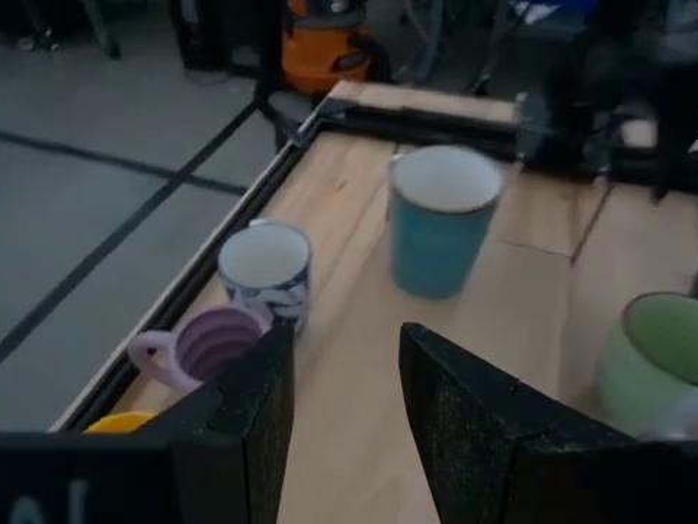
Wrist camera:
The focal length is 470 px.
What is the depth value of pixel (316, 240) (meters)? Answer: 0.58 metres
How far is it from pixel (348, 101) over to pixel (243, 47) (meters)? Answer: 2.40 metres
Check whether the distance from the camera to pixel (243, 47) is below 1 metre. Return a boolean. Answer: False
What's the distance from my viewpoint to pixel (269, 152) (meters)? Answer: 2.34 metres
